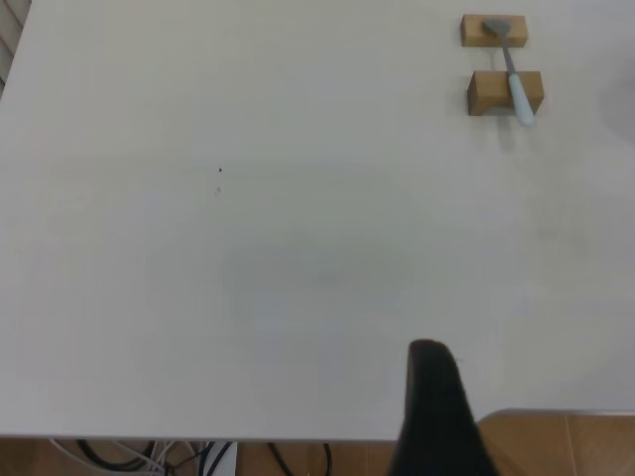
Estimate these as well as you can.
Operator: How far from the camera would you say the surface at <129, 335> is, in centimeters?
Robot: around 47.4 centimeters
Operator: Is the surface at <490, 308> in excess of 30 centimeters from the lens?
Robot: yes
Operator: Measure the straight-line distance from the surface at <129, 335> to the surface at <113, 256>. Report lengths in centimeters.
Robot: around 7.1 centimeters
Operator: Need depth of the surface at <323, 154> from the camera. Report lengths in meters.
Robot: around 0.543 meters
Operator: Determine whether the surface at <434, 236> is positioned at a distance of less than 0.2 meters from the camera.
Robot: no
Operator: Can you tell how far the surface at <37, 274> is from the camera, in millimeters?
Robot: around 495 millimeters
